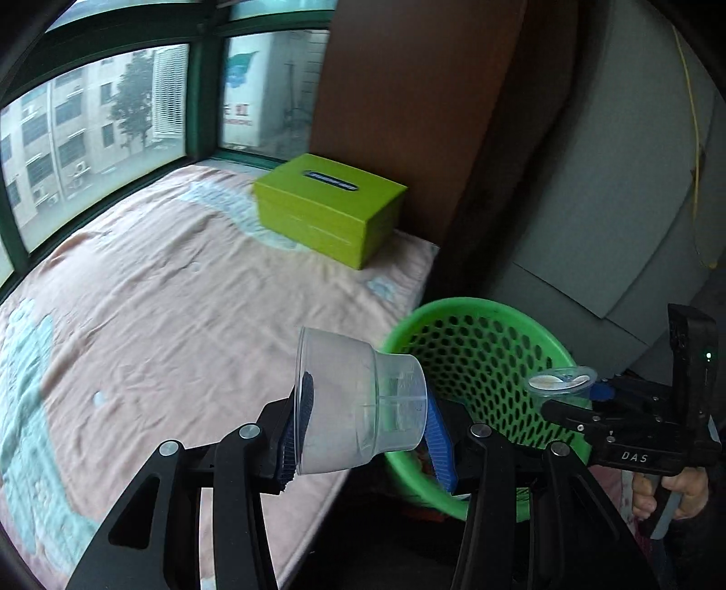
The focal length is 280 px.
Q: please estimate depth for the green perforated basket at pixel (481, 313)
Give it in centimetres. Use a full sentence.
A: In this image, the depth of the green perforated basket at pixel (481, 313) is roughly 34.8 cm.
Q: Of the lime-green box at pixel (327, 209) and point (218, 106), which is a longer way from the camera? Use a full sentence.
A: Looking at the lime-green box at pixel (327, 209) and point (218, 106), the one further back is point (218, 106).
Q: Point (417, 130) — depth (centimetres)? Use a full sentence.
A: The camera sees point (417, 130) at a depth of 37.5 cm.
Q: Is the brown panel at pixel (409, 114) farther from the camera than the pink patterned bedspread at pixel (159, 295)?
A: yes
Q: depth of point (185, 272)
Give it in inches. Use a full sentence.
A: From where the picture was taken, point (185, 272) is about 13.7 in away.
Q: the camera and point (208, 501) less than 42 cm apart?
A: yes
